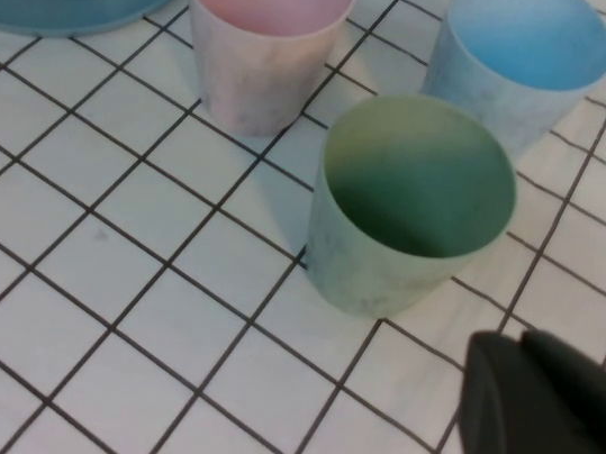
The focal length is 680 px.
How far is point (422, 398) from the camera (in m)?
0.302
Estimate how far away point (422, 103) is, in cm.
28.2
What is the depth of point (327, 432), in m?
0.290
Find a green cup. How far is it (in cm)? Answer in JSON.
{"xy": [409, 205], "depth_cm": 32.2}
